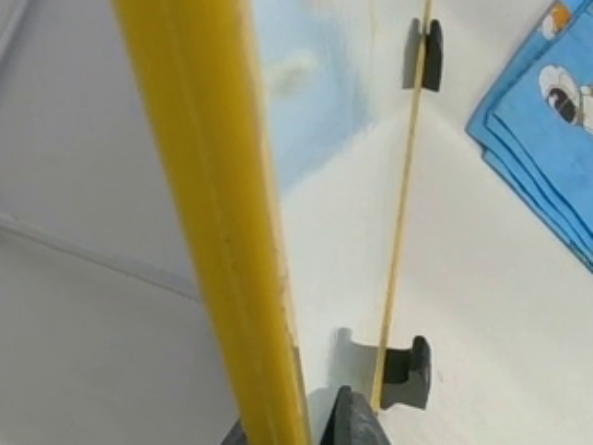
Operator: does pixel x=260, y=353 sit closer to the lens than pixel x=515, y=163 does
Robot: Yes.
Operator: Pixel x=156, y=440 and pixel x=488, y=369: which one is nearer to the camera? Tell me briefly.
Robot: Pixel x=156, y=440 is nearer the lens.
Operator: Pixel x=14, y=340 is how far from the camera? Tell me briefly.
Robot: 9.1 inches.
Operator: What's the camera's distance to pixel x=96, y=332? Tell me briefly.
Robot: Close to 9.7 inches.
